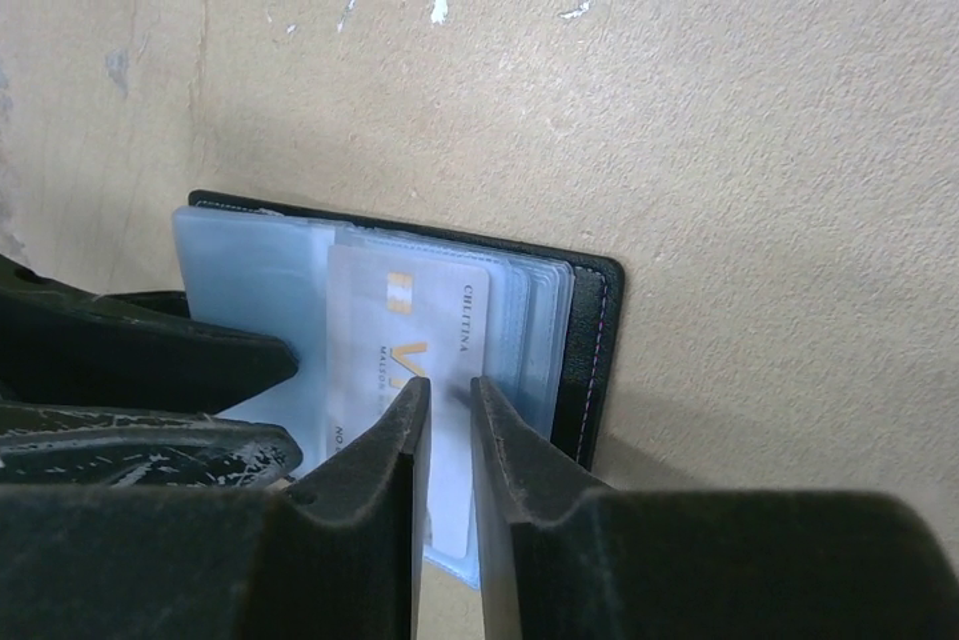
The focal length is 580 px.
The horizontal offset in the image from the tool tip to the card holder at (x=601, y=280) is 3 cm right.
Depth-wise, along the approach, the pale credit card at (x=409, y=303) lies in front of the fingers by 2 cm.
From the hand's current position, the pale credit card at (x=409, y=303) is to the left.
